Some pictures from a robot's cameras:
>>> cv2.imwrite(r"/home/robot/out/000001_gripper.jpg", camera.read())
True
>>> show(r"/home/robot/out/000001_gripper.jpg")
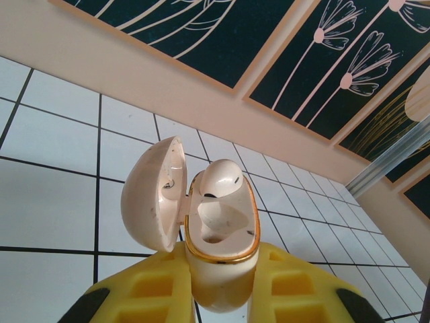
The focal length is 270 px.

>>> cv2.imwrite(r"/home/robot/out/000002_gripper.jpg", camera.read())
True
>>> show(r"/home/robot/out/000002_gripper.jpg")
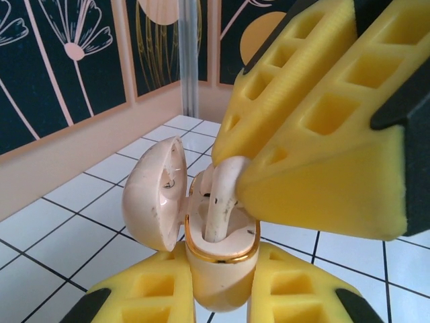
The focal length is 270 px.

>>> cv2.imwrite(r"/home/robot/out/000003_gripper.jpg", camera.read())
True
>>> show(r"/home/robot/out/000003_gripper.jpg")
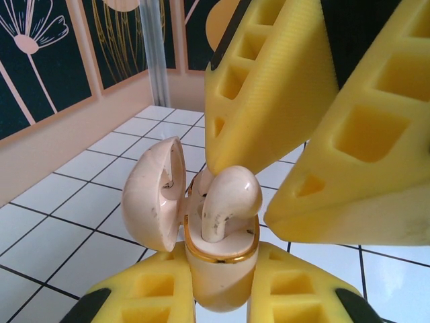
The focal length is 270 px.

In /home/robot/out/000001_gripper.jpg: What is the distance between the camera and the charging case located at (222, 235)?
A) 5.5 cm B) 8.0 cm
B
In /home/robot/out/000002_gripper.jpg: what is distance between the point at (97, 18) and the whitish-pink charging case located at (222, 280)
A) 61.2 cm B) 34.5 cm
A
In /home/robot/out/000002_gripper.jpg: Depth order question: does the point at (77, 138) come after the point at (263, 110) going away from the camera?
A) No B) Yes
B
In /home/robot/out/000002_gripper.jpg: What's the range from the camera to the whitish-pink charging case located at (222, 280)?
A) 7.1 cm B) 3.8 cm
A
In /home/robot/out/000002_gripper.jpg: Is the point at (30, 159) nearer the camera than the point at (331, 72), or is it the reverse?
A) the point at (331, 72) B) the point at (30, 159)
A
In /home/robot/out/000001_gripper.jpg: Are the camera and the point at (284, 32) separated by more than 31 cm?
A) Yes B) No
A
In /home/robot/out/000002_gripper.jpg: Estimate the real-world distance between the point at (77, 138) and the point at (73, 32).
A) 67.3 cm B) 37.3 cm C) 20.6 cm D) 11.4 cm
C
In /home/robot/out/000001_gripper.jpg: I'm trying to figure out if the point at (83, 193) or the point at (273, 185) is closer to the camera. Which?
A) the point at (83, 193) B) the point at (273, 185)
A
